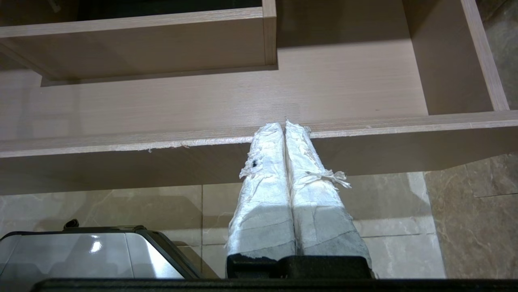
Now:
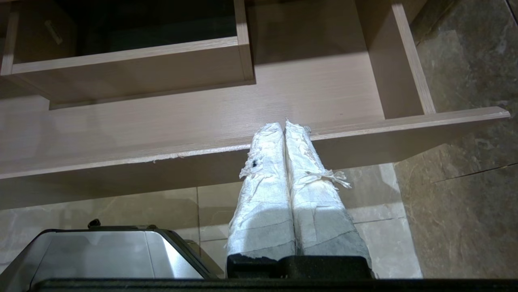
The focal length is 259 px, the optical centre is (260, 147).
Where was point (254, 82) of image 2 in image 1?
[276, 68]
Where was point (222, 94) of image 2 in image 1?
[238, 79]
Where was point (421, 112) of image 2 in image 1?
[490, 109]
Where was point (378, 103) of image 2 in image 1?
[421, 100]
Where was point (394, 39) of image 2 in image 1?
[454, 21]
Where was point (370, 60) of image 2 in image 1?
[413, 49]
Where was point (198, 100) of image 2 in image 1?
[210, 85]
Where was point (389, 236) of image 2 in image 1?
[415, 254]
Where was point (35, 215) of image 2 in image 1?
[25, 203]
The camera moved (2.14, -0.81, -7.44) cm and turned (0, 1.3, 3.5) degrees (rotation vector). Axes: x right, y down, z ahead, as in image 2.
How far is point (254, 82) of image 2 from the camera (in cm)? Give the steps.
Match in image 1: (276, 68)
Lens distortion: small
With the camera's turn undone = (276, 68) rotated by (0, -1.3, -3.5) degrees = (265, 67)
Parallax in y = 67 − 82 = -15 px
Pixels from centre = 67 − 147 = -80 px
Depth = (focal length × move down − pixels from centre × move ahead) / parallax = (259 × (-0.81) − (-80) × (-7.44)) / (-15) = (-209.79 − 595.2) / (-15) = -804.99 / (-15) = 53.7 cm
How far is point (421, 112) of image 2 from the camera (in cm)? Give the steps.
Match in image 1: (490, 109)
Lens distortion: small
With the camera's turn undone = (490, 109) rotated by (0, -1.3, -3.5) degrees = (477, 96)
Parallax in x = 477 − 421 = 56 px
Pixels from centre = 477 − 260 = 217 px
Depth = (focal length × move right − pixels from centre × move ahead) / parallax = (259 × 2.14 − 217 × (-7.44)) / 56 = (554.26 − (-1614.48)) / 56 = 2168.74 / 56 = 38.7 cm
